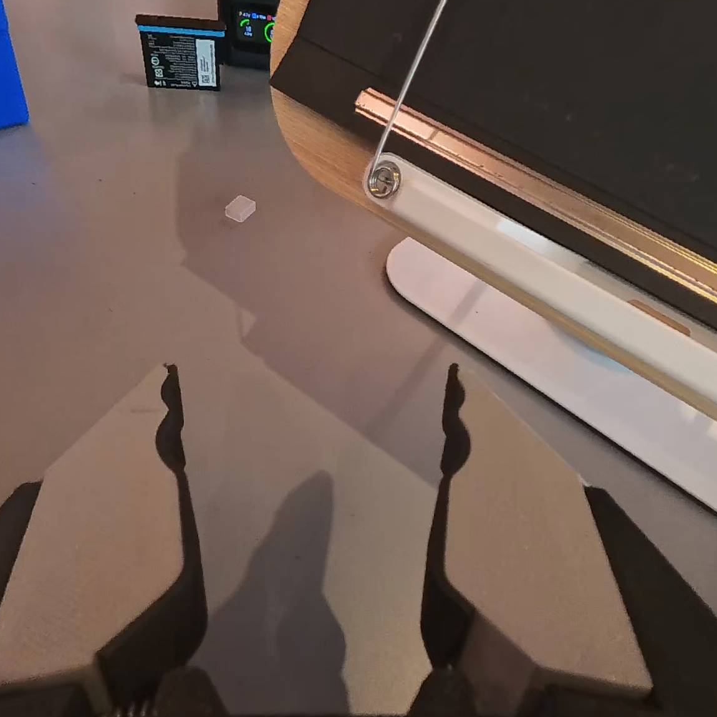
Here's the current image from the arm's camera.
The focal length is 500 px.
### Tell me how far into the scene the spot at pixel 575,43 sits, measured from the camera.
1. 11.6 cm
2. 8.2 cm
3. 16.3 cm
3

### does the spot at pixel 592,159 exceed 40 cm in distance from the camera
1. No
2. Yes
1

### Of the spot at pixel 514,232 and the spot at pixel 462,646, which is a longer way from the camera?
1. the spot at pixel 514,232
2. the spot at pixel 462,646
1

### Range to the spot at pixel 446,155?
1. 11.4 cm
2. 7.3 cm
3. 17.8 cm
4. 27.8 cm
3

### Looking at this photo, what's the depth of the spot at pixel 182,373?
1. 36.4 cm
2. 60.0 cm
3. 22.0 cm
4. 13.4 cm
3

### Tell me the distance from the camera to the spot at pixel 47,464.
1. 18.2 cm
2. 57.0 cm
3. 38.9 cm
4. 26.6 cm
1

